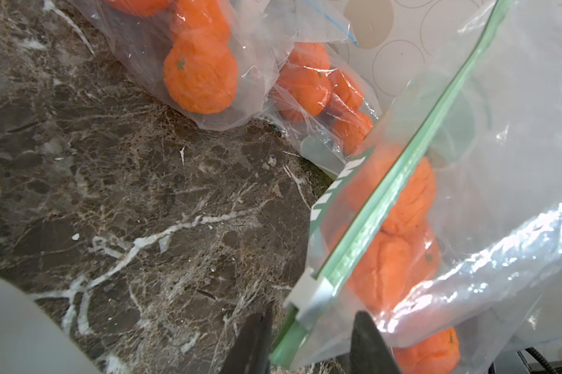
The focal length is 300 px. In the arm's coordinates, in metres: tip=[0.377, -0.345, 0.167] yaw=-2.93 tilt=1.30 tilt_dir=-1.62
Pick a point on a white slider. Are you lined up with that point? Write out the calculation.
White slider: at (307, 294)
Spot straight below the gripper: (308, 327)
Offset right in the image ≈ -0.007 m
Offset up in the image ≈ 0.006 m
Image right, in the arm's axes = (cos(yaw), sin(yaw)) = (cos(-2.93), sin(-2.93)) = (-0.978, -0.210)
Image up, in the arm's axes = (-sin(yaw), cos(yaw)) = (0.210, -0.978)
Move = offset right · image right + offset up · image up = -0.007 · (-0.978, -0.210) + 0.006 · (0.210, -0.978) = (0.008, -0.004) m
Target = tip + move = (0.377, -0.345) + (0.008, -0.004) = (0.385, -0.349) m
Distance to move = √(0.008² + (-0.004)²) = 0.009 m
Lined up (within 0.02 m)? 0.009 < 0.02, so yes
